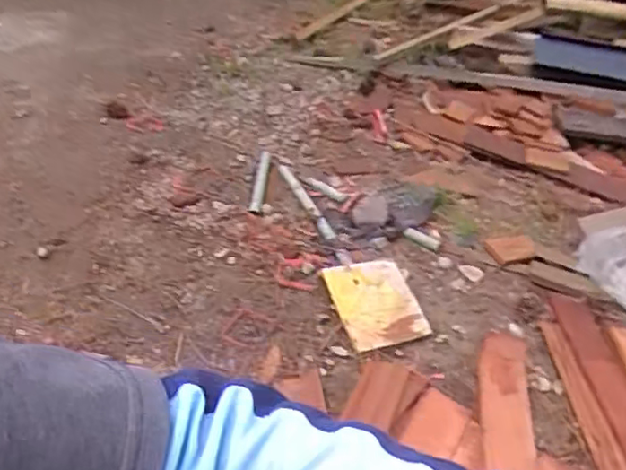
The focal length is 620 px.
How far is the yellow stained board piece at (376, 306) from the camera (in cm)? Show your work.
Edge pixels: (357, 262), (395, 345)
Physical size ~ 15.0 cm
Size in pixels = sqrt((395 - 357)**2 + (345 - 262)**2) = 91 px
Distance = focal length * physical size / size in pixels = 620 * 15.0 / 91 = 102.2 cm
